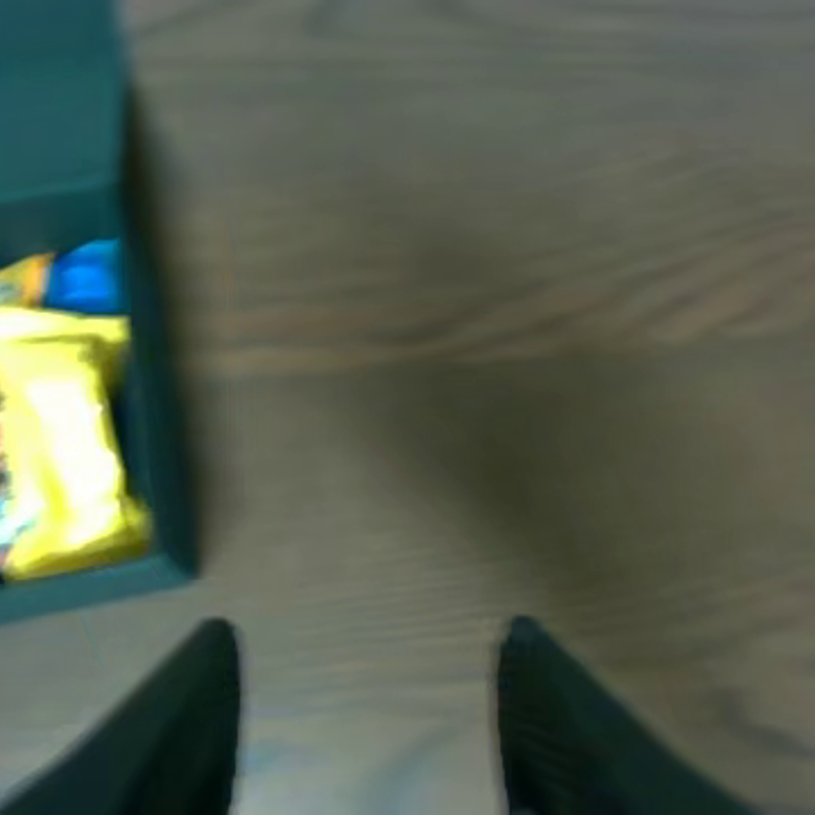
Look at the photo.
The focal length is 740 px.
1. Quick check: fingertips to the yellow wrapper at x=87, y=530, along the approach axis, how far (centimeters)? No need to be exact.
Around 17 centimeters forward.
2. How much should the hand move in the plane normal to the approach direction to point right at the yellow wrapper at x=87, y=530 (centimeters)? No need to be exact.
Move the gripper 11 centimeters left and 10 centimeters down.
